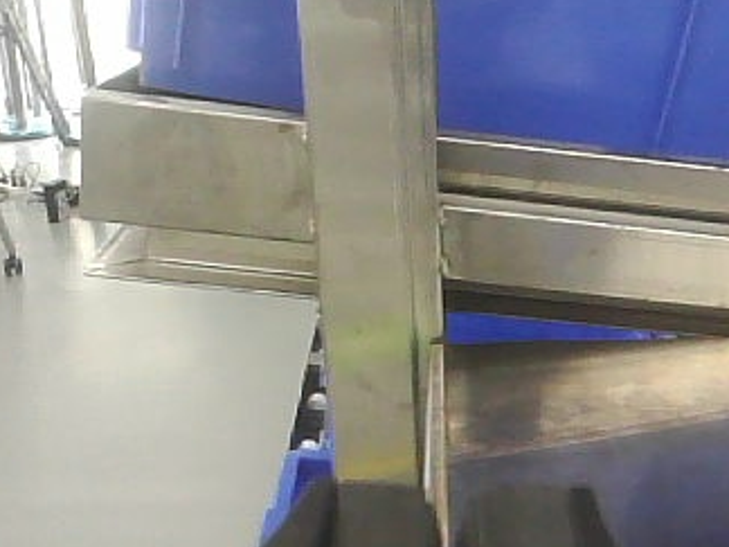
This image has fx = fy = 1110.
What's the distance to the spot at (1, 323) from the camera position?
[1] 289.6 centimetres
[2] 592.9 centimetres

[1] 289.6 centimetres

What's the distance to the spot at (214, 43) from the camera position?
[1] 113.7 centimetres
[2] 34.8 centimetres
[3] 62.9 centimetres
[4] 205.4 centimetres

[3] 62.9 centimetres

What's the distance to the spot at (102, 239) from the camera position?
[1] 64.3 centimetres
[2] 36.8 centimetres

[1] 64.3 centimetres

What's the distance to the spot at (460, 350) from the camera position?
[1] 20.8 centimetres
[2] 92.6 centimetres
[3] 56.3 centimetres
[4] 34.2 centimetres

[3] 56.3 centimetres

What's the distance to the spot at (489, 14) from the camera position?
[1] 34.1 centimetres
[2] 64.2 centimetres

[2] 64.2 centimetres

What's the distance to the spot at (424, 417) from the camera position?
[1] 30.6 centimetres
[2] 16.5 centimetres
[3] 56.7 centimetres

[3] 56.7 centimetres

